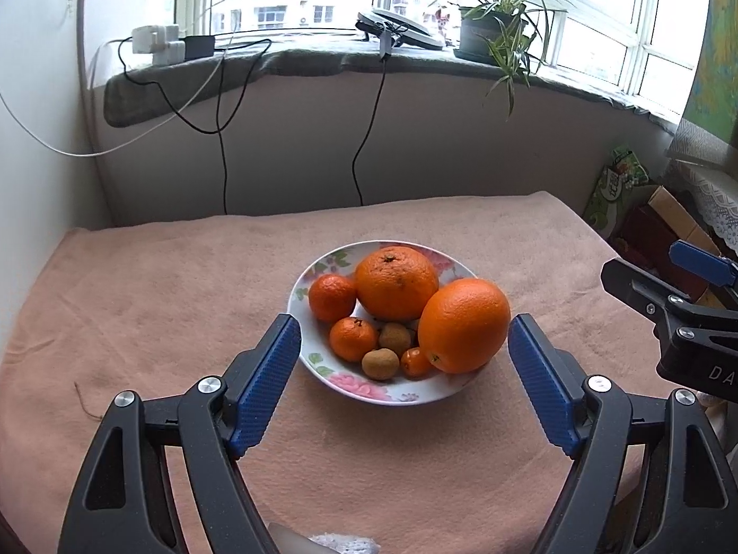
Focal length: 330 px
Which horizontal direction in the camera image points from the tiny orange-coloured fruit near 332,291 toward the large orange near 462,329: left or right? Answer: right
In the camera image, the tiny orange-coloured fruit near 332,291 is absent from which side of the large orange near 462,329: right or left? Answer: right
